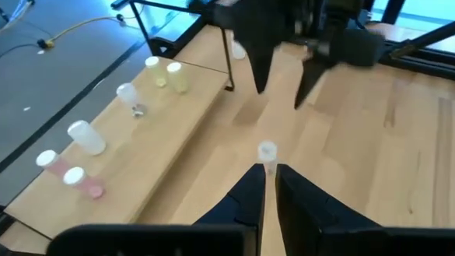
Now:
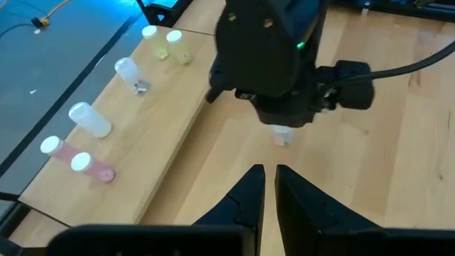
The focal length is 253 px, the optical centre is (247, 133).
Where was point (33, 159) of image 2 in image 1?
[16, 176]
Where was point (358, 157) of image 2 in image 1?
[336, 188]
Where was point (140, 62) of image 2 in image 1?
[140, 88]
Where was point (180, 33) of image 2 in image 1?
[179, 64]
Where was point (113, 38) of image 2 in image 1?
[114, 63]
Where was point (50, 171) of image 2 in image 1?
[41, 184]
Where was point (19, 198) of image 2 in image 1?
[5, 210]
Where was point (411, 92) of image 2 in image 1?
[385, 131]
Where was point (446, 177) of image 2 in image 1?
[416, 212]
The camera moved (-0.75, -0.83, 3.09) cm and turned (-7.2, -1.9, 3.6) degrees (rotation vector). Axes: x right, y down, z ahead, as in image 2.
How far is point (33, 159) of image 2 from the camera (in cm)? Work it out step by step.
Match in image 1: (16, 176)
Lens distortion: small
Without the rotation = (16, 176) rotated by (7.2, 1.9, -3.6) degrees = (37, 157)
Shift in x = 37 - 33 = 4 px, too small to triangulate
Estimated depth ~ 154.8 cm
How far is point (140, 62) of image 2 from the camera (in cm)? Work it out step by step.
Match in image 1: (140, 88)
Lens distortion: small
Without the rotation = (140, 88) rotated by (7.2, 1.9, -3.6) degrees = (143, 62)
Shift in x = 143 - 140 = 3 px, too small to triangulate
Estimated depth ~ 49.3 cm
